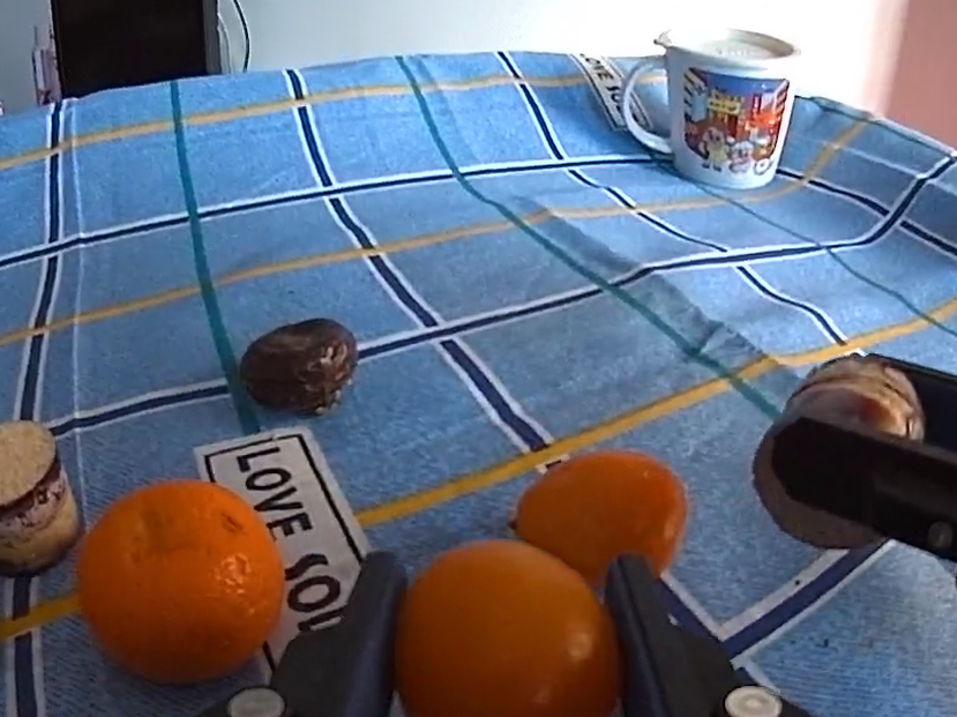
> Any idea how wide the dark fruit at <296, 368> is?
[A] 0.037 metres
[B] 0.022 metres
A
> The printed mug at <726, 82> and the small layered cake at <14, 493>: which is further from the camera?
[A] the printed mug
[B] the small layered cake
A
